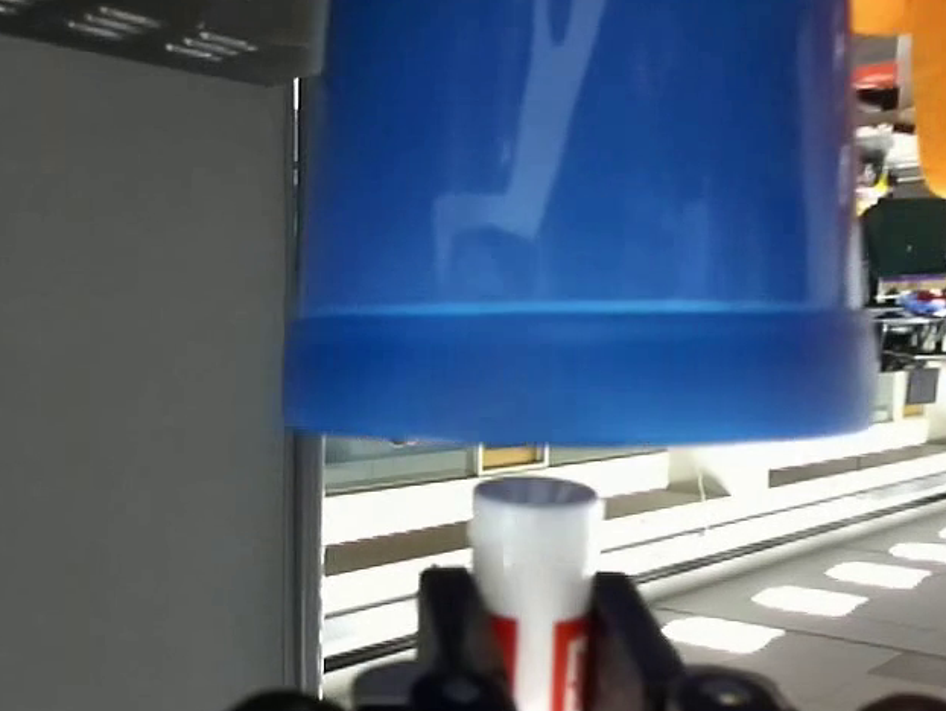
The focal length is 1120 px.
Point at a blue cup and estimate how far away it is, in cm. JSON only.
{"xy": [572, 233], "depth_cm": 13.4}
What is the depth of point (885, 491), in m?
7.535
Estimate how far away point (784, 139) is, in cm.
13.9
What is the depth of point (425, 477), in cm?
571.2
